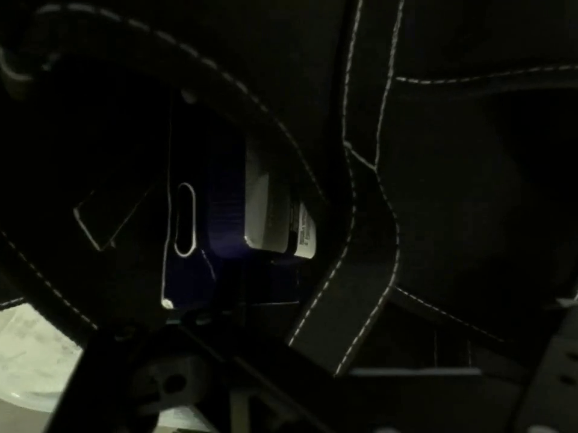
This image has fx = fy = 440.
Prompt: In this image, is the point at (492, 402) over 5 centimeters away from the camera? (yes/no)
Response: yes

